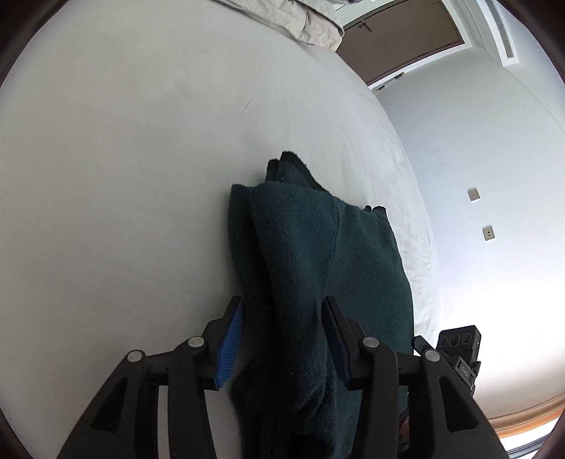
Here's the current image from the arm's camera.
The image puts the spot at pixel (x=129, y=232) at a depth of 9.6 cm.
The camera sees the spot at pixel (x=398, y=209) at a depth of 51.0 cm.
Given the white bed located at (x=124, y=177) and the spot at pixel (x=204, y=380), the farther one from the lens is the white bed located at (x=124, y=177).
